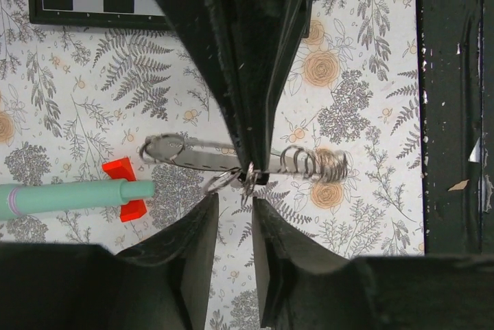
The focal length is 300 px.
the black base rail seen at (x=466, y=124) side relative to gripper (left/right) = Right
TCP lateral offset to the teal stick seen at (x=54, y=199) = 21.7cm to the left
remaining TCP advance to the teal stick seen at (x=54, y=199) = 11.6cm
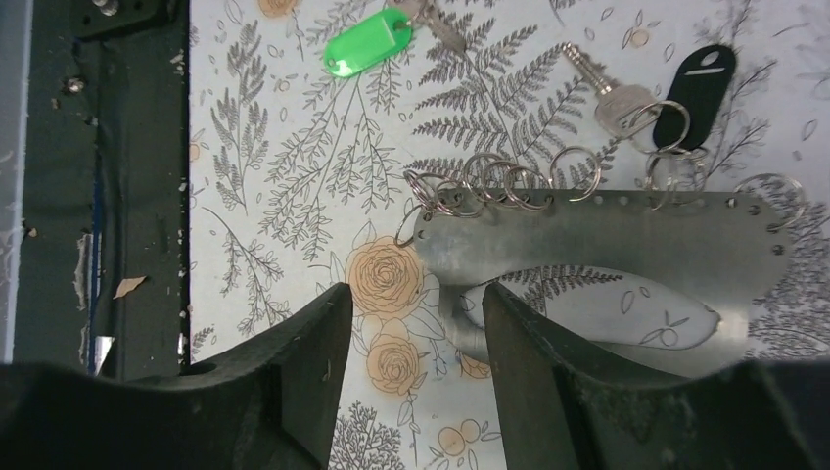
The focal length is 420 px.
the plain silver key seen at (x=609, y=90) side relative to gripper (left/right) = Right
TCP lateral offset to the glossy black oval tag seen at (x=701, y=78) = 11.7cm to the right
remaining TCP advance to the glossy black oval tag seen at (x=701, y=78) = 8.1cm
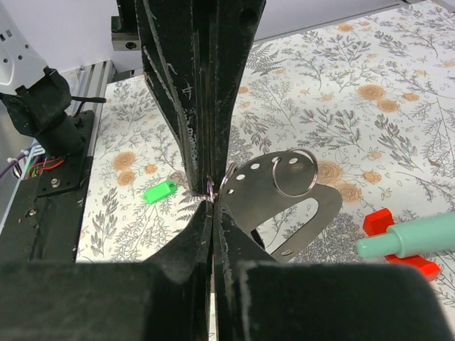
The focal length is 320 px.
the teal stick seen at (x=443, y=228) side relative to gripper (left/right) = Right
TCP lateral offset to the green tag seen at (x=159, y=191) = 7.6cm to the left
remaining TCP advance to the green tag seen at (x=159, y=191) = 17.6cm
